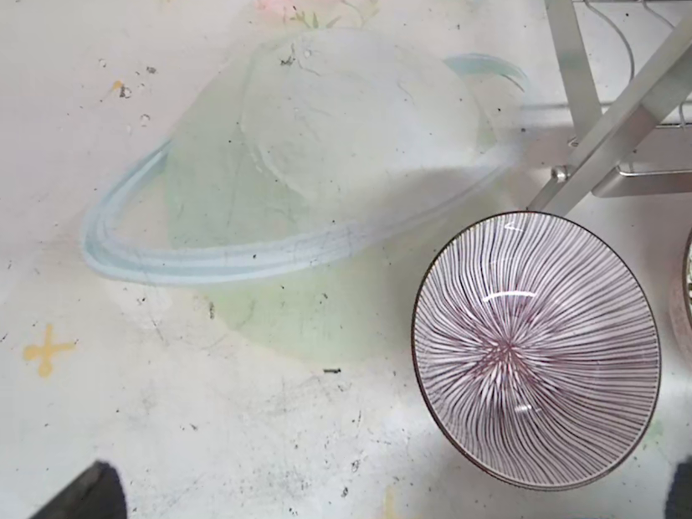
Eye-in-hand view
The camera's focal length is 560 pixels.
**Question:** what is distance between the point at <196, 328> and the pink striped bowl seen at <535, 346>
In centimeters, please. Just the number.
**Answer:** 17.6

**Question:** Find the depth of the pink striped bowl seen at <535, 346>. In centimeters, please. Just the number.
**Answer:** 29.4

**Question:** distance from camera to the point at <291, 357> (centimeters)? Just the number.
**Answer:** 30.5

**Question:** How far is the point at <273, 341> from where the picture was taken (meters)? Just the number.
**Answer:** 0.307

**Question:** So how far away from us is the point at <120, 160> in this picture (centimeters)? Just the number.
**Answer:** 33.0

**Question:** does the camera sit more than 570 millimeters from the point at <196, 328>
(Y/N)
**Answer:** N

